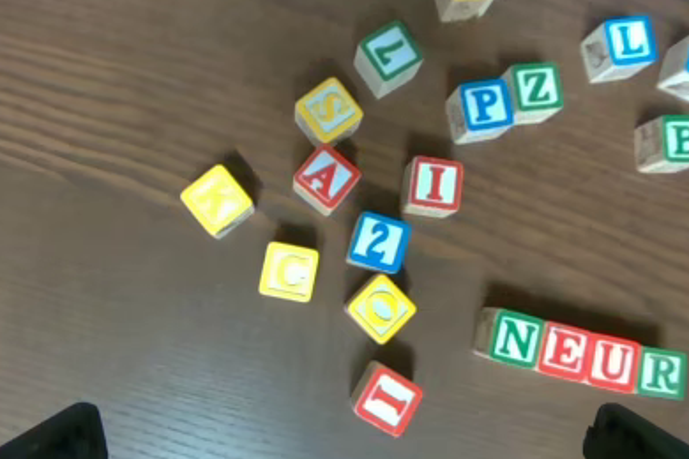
Wider than 6 cm? I mean the yellow block seen at <378, 308>.
A: No B: Yes
-> A
How much distance lies between the blue-lettered cube seen at <481, 105> and the yellow block seen at <378, 308>, point to point?
A: 3.0 cm B: 13.6 cm C: 1.4 cm D: 6.4 cm
-> B
